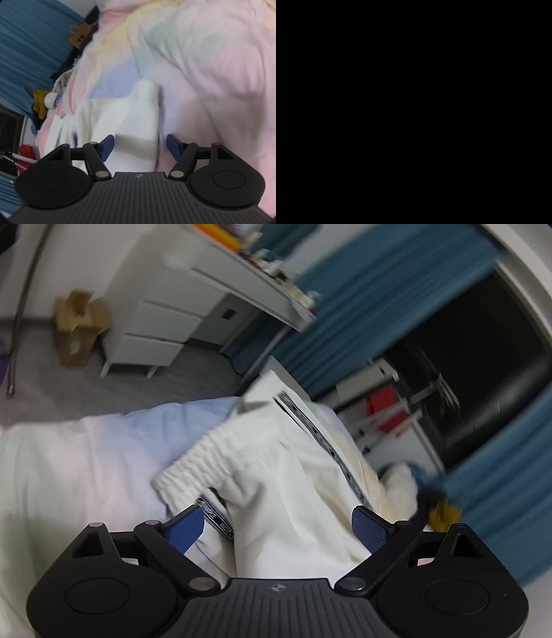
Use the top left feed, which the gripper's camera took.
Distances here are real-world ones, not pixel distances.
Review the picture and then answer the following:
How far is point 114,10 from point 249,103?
0.55 metres

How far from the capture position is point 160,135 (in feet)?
0.57

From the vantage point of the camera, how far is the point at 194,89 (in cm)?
16.3

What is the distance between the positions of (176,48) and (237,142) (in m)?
0.17

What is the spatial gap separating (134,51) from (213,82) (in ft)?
0.62

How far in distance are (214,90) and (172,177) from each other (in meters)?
0.12

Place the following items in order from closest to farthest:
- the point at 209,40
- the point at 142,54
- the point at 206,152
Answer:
the point at 206,152
the point at 209,40
the point at 142,54

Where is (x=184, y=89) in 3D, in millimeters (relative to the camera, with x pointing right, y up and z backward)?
(61, 26, -174)

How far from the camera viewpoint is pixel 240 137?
4.30 inches

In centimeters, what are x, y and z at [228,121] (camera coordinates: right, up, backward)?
(9.9, -1.5, -12.2)

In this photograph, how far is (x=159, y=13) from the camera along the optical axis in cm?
25.2

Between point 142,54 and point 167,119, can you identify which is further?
point 142,54

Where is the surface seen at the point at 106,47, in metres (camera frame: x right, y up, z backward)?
(-0.109, 0.192, -0.361)

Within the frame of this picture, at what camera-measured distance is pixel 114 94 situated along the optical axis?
261mm

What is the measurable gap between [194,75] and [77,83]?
1.263 feet

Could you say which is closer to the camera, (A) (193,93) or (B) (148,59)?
(A) (193,93)

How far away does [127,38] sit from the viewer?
310 mm

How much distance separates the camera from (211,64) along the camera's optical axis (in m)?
0.14

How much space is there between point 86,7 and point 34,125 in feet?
5.12

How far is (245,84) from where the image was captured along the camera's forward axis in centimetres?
10.4

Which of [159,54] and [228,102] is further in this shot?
[159,54]

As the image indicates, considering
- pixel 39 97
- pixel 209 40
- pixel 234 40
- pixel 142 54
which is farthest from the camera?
pixel 39 97

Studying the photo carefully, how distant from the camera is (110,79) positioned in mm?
287
